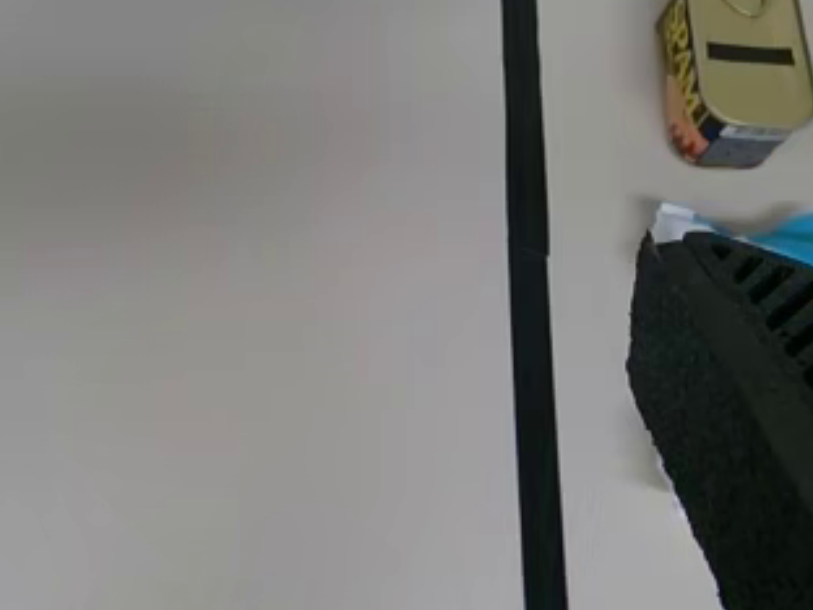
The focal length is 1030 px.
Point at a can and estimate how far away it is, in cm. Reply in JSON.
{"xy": [733, 32], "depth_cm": 47.7}
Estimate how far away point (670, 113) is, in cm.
49.6
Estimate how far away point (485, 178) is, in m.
0.49
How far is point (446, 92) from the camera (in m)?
0.51
